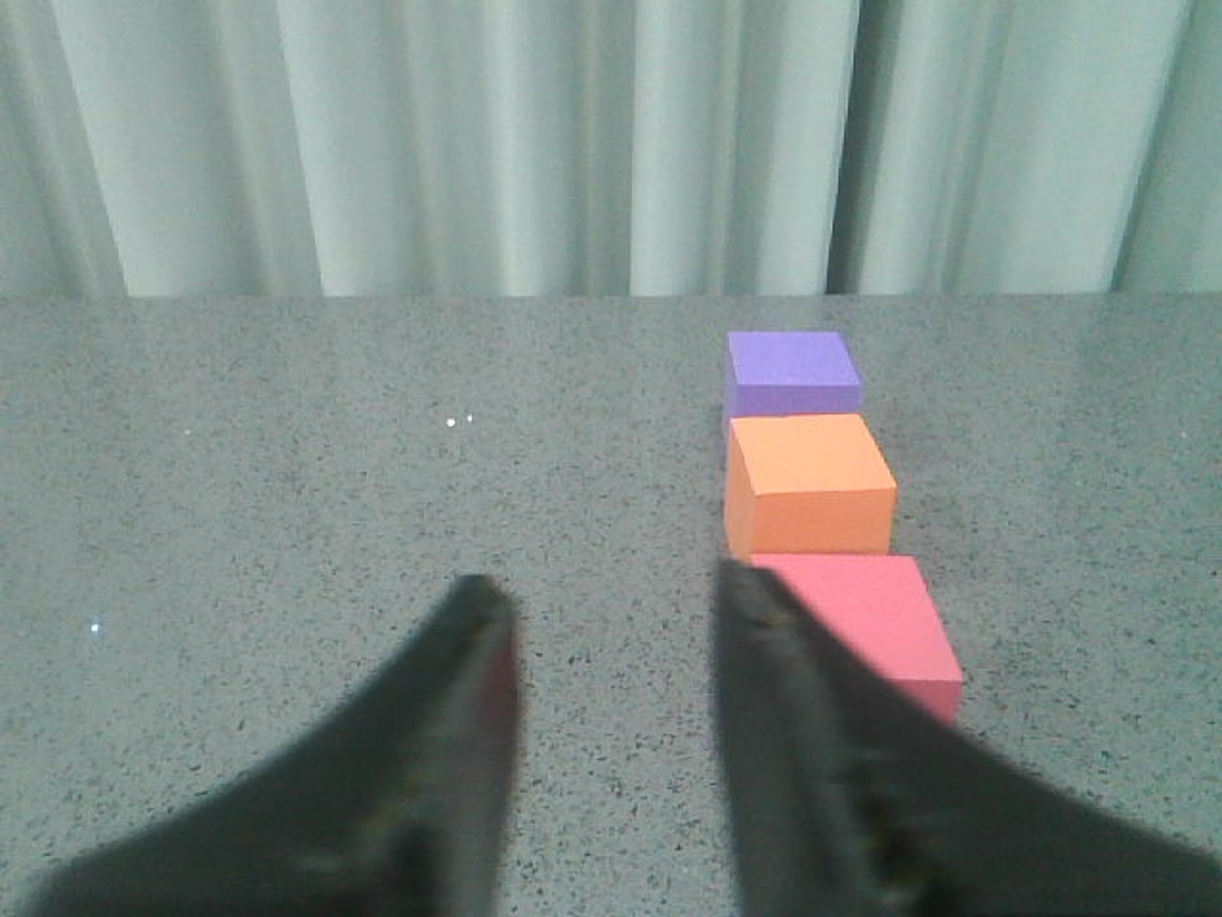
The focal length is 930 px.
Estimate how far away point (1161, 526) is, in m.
0.462
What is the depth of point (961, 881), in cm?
6.0
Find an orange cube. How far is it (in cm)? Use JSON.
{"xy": [812, 488], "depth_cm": 38.5}
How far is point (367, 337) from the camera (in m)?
0.646
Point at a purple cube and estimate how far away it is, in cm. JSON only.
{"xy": [778, 371], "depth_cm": 47.4}
